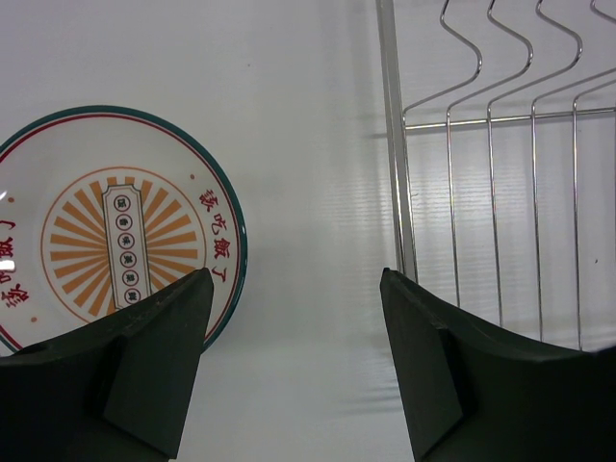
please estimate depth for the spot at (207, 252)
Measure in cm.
Approx. 28.0 cm

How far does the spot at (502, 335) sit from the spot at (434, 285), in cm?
Approx. 21.7 cm

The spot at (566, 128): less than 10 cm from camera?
No

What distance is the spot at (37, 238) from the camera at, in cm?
Approx. 27.7 cm

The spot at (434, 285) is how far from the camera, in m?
Approx. 0.291 m

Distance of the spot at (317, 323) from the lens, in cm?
Approx. 29.1 cm

